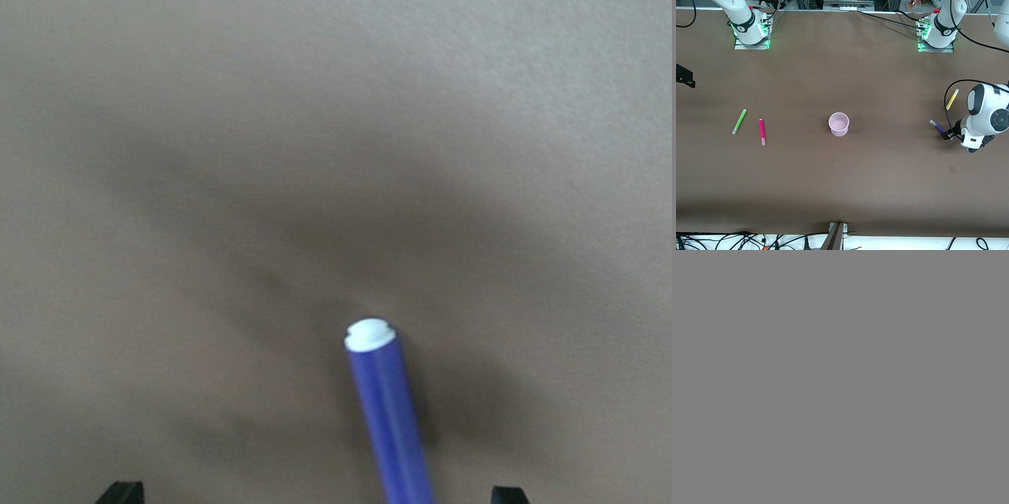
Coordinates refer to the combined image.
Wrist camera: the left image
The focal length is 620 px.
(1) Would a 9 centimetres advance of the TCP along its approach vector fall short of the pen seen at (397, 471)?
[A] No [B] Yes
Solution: A
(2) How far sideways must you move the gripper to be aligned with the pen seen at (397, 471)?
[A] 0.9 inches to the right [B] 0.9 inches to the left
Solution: A
